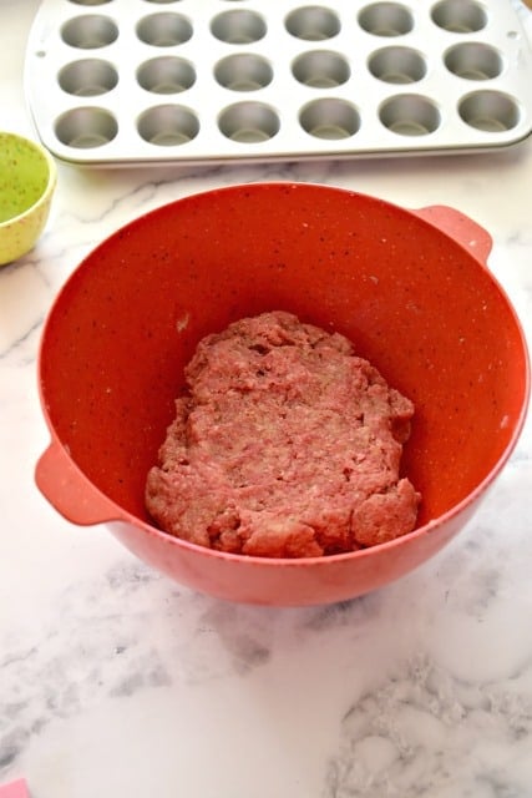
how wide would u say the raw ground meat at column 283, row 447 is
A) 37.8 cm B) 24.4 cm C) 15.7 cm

C

